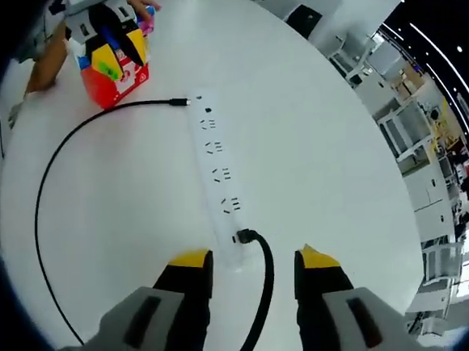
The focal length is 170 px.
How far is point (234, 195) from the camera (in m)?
0.215
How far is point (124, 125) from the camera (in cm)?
20.1
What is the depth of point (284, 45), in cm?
50.4
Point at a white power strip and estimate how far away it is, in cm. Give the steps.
Pixel: (213, 155)
Endpoints: (203, 183), (235, 175)
Size in the image = √((235 − 203)² + (183 − 175)²) = 33 px
True size ≈ 4.4 cm
Depth = focal length × true size / size in the image = 170 × 4.4 / 33 = 22.7 cm
